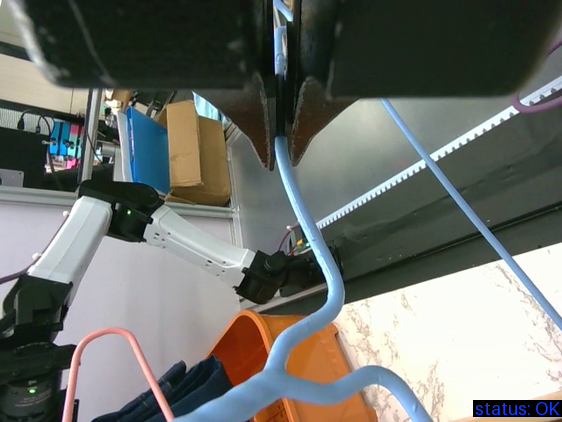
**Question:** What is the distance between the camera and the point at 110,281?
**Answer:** The point at 110,281 appears at a camera distance of 30.7 in.

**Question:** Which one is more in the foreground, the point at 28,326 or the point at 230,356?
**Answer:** Of the point at 28,326 and the point at 230,356, the lower depth value goes to the point at 28,326.

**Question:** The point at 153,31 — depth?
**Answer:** The estimated depth of the point at 153,31 from the camera is 1.2 in.

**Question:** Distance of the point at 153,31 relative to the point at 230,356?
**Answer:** Taking depth into account, the point at 230,356 and the point at 153,31 are 29.9 in apart.

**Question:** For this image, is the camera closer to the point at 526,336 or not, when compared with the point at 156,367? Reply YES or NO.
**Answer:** YES

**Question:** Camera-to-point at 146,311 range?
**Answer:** In this image, the depth of the point at 146,311 is roughly 31.3 in.

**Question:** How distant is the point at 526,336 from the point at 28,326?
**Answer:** The vector from the point at 28,326 to the point at 526,336 has a length of 21.6 in.

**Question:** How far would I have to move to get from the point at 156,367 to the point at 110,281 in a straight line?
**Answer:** The segment joining the point at 156,367 and the point at 110,281 has a length of 8.7 in.

